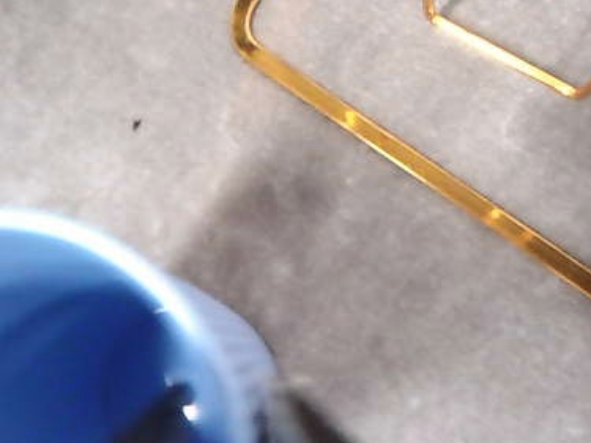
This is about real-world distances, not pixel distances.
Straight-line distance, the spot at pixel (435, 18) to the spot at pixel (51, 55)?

11.5 centimetres.

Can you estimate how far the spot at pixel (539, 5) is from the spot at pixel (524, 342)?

9.0 centimetres.

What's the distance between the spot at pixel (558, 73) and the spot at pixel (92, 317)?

13.9 centimetres.

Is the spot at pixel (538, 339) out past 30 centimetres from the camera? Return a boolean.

False

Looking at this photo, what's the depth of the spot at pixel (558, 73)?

19.8 centimetres.

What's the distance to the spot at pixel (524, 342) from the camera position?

19.4 centimetres.

